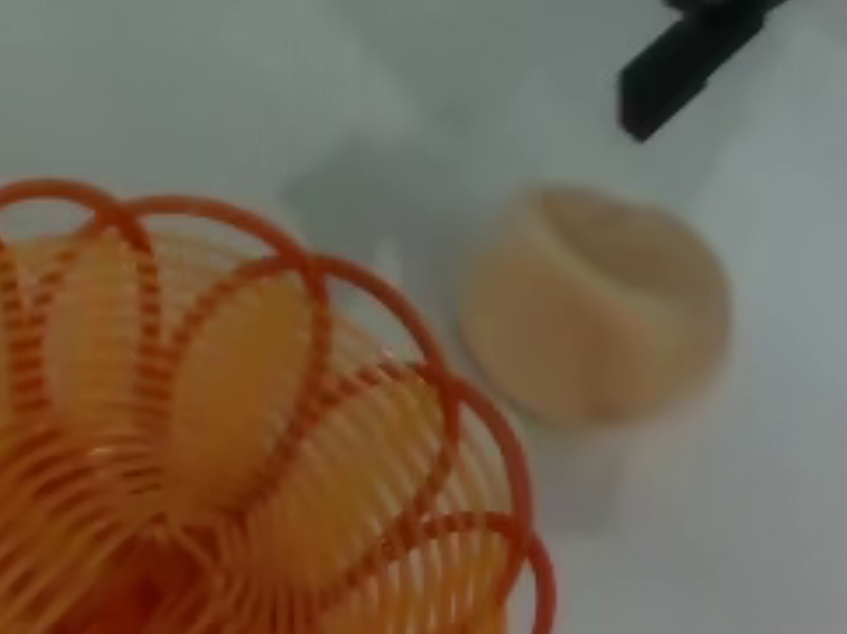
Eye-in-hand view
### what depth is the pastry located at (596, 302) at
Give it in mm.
The depth of the pastry located at (596, 302) is 437 mm.

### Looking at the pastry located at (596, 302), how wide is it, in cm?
The width of the pastry located at (596, 302) is 5.8 cm.

